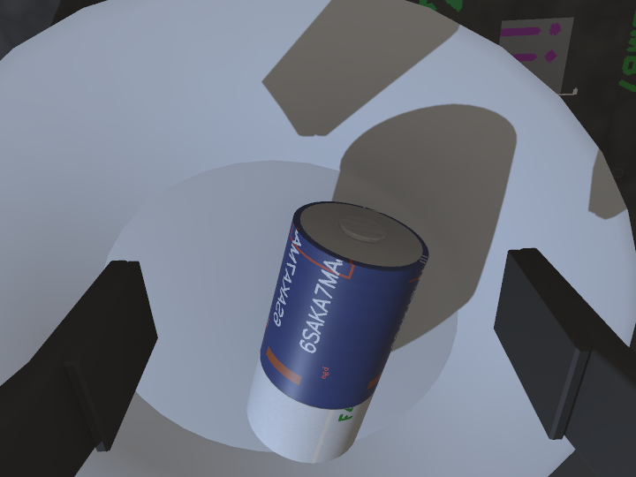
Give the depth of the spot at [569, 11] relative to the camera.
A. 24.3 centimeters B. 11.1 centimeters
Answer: B. 11.1 centimeters
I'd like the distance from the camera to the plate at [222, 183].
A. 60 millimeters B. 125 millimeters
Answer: B. 125 millimeters
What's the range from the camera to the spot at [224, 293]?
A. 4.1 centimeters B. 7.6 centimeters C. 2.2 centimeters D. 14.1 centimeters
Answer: D. 14.1 centimeters
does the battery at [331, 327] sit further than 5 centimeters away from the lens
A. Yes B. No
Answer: A. Yes
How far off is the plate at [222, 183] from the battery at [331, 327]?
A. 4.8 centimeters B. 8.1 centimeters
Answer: A. 4.8 centimeters
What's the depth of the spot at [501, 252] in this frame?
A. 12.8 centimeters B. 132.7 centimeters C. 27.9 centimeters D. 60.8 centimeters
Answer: A. 12.8 centimeters
